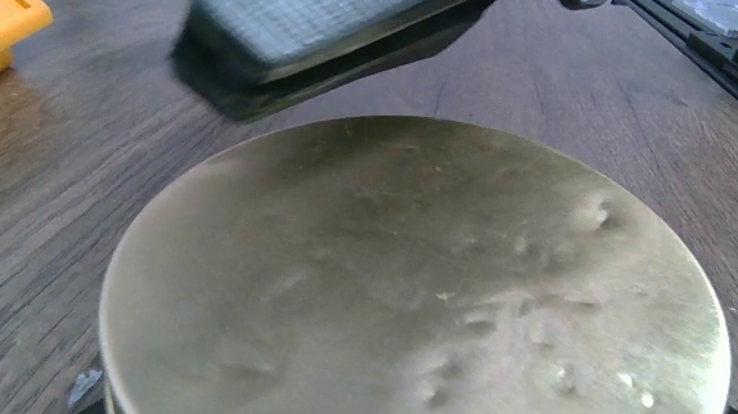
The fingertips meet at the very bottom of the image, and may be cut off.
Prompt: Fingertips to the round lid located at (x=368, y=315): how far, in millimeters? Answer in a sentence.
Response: The straight-line distance between the gripper tips and the round lid located at (x=368, y=315) is 34 millimeters.

